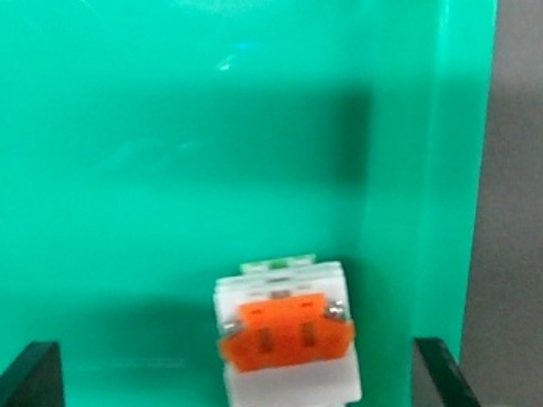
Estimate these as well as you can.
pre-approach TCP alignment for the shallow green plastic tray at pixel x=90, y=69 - Left by 45 millimetres; up by 85 millimetres
